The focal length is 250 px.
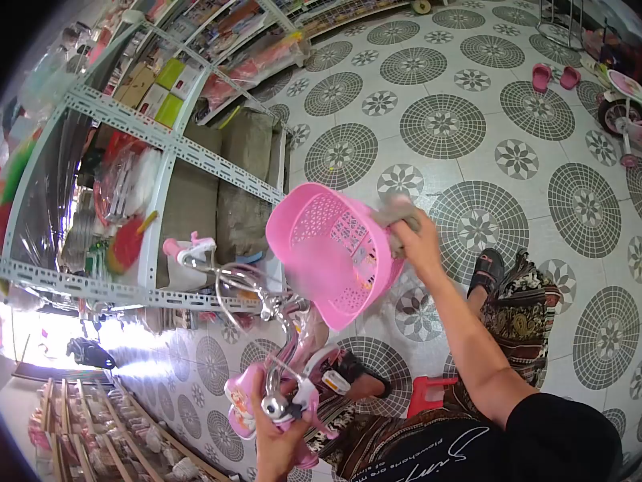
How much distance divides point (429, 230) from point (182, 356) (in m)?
1.90

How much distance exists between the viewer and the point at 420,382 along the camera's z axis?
661 millimetres

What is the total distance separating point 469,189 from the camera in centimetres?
77.3

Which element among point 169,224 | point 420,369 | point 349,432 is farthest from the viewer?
point 169,224

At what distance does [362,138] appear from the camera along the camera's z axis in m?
1.08

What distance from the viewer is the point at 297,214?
0.49 metres

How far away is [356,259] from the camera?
1.726ft

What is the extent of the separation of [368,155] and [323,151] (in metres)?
0.26

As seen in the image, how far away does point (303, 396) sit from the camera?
295 mm

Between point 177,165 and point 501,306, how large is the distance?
1179 millimetres

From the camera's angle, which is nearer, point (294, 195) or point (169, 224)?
point (294, 195)

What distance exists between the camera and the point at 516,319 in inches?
10.94

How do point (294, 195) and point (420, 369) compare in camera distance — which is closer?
point (294, 195)

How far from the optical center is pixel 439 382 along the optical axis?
24.96 inches

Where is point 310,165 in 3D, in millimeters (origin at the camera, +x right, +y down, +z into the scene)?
(-55, -382, 1214)

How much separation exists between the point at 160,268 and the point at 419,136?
44.42 inches

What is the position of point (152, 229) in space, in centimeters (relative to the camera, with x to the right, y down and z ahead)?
(-46.6, -4.0, 56.5)

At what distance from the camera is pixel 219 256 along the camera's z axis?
0.89 meters

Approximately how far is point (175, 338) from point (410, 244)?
196.0cm

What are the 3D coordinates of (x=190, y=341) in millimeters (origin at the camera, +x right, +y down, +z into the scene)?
(-945, 685, 1462)

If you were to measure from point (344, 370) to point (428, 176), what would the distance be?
2.640ft

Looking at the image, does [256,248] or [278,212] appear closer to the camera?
[278,212]

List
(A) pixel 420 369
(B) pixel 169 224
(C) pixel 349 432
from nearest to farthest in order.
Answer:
1. (C) pixel 349 432
2. (A) pixel 420 369
3. (B) pixel 169 224
